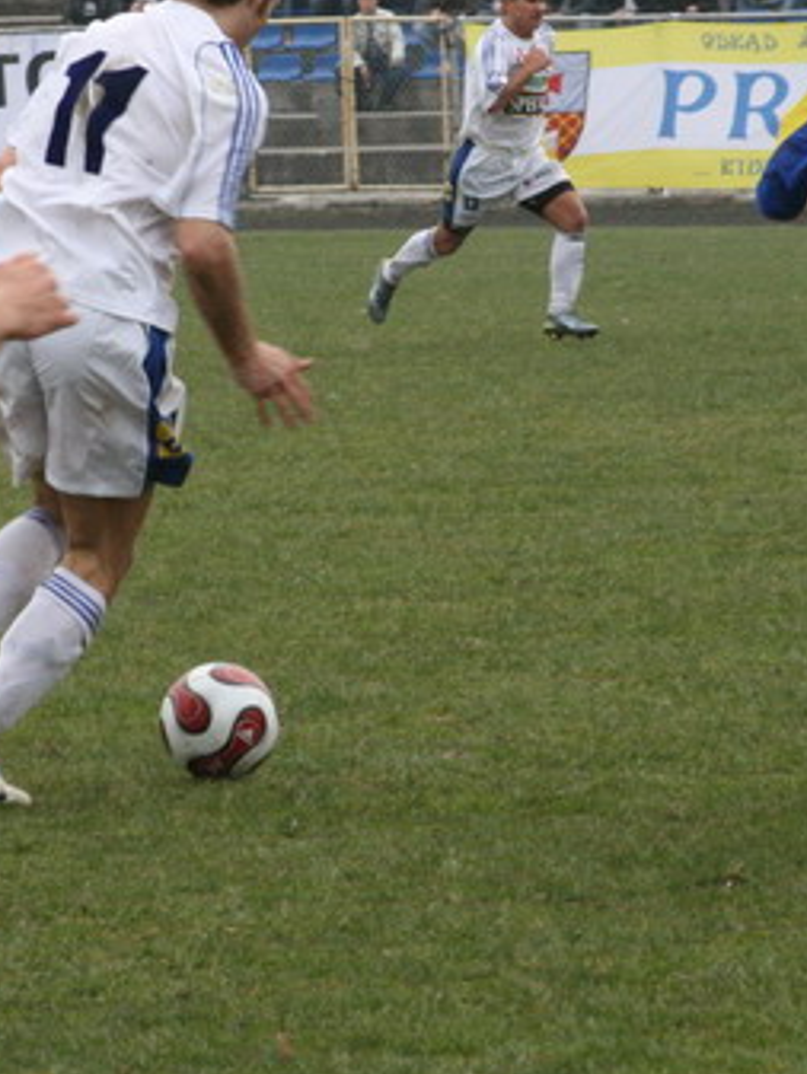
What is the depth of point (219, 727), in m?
13.16
